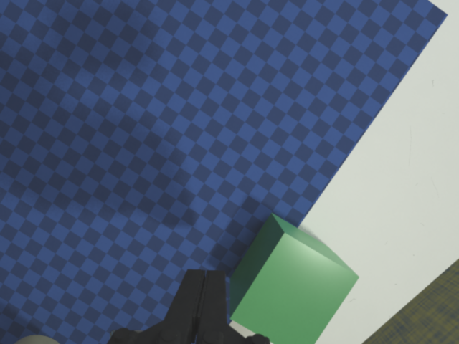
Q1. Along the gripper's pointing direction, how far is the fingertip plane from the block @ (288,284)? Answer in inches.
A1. Approximately 0.4 in.

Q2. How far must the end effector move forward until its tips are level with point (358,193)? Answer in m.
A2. Approximately 0.058 m.

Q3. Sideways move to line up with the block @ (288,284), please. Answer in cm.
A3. Right: 4.4 cm.

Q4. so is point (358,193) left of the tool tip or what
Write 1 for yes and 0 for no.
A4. 0

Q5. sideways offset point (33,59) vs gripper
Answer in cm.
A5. Left: 12.1 cm.

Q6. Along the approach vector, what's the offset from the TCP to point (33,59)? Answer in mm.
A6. Approximately 57 mm.

